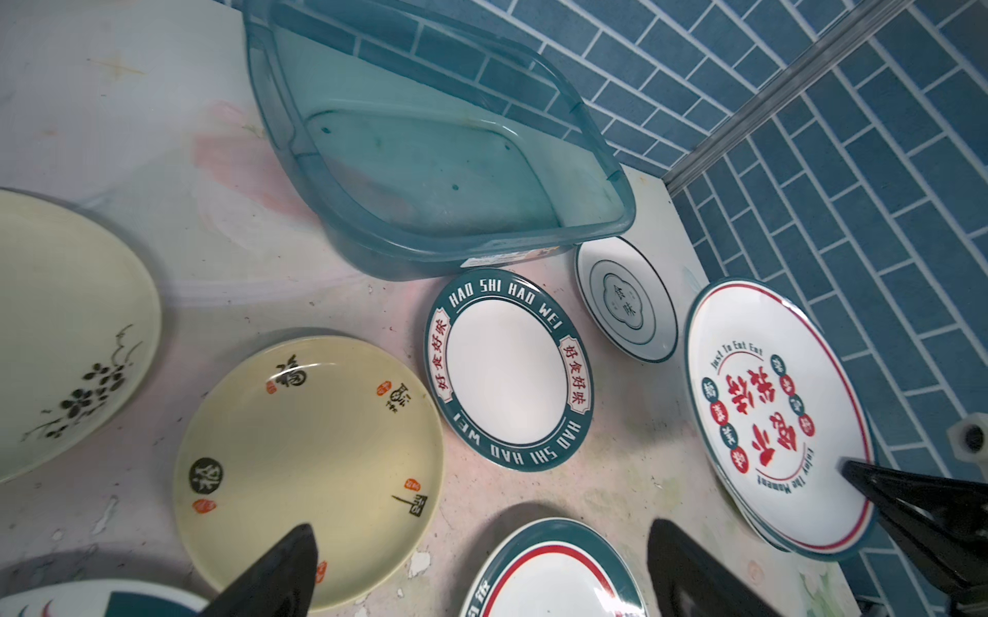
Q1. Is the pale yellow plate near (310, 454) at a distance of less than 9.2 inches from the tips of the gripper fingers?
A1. Yep

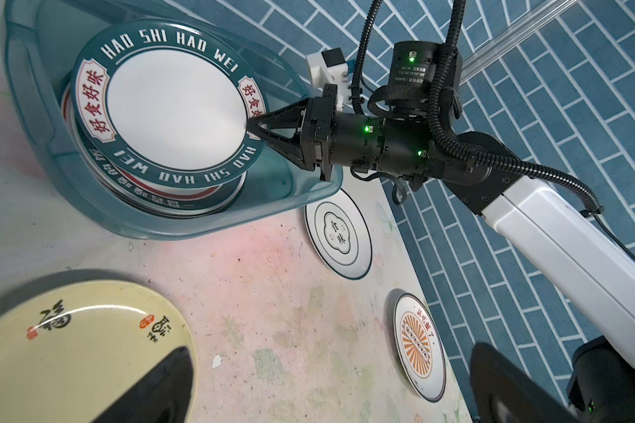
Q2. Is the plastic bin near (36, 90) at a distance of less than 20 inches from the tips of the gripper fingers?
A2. Yep

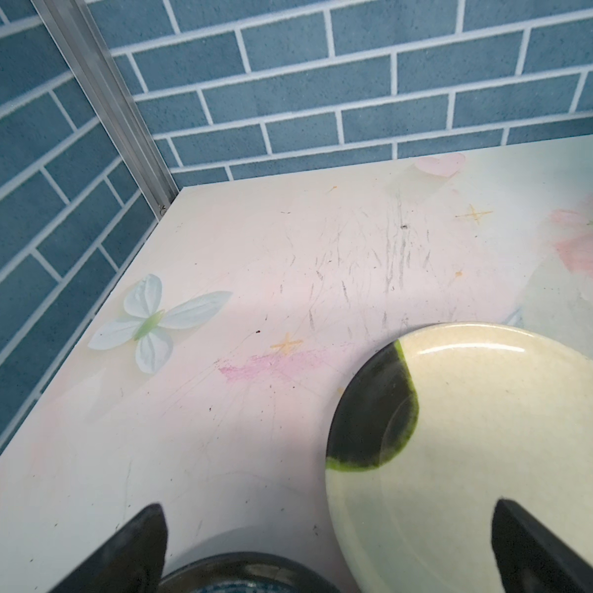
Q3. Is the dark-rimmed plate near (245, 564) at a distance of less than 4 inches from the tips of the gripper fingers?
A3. Yep

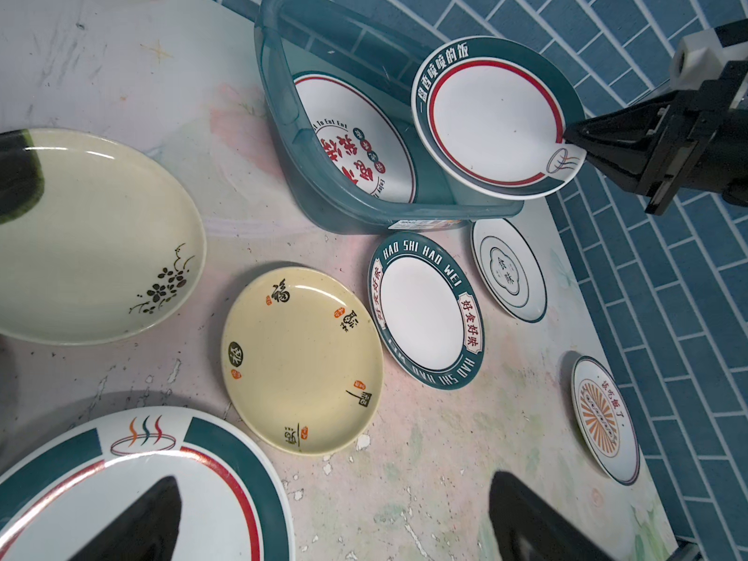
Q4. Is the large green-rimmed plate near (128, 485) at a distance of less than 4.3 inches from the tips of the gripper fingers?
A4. Nope

